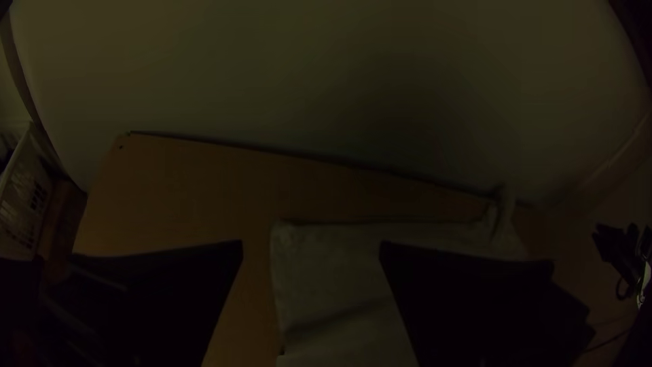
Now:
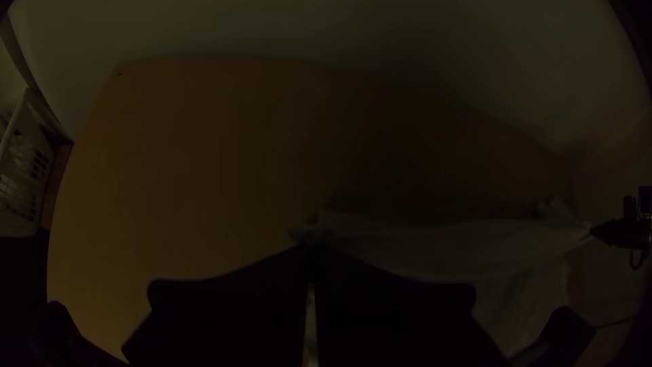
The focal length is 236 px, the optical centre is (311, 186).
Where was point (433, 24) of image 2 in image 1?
[402, 117]
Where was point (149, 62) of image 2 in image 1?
[148, 139]
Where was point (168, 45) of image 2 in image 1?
[165, 124]
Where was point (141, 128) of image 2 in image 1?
[145, 210]
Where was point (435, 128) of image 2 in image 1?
[395, 213]
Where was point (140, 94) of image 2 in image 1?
[142, 174]
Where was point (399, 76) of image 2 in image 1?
[369, 161]
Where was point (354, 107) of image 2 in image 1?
[323, 201]
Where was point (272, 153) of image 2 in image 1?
[253, 245]
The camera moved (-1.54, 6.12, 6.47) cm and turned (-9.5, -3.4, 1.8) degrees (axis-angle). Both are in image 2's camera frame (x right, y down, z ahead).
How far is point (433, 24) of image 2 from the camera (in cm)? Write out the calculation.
In image 1: (402, 117)
Lens distortion: too large to triangulate
Depth by eye ≈ 23.0 cm
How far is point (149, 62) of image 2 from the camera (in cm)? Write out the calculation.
In image 1: (148, 139)
Lens distortion: too large to triangulate
Depth by eye ≈ 24.8 cm
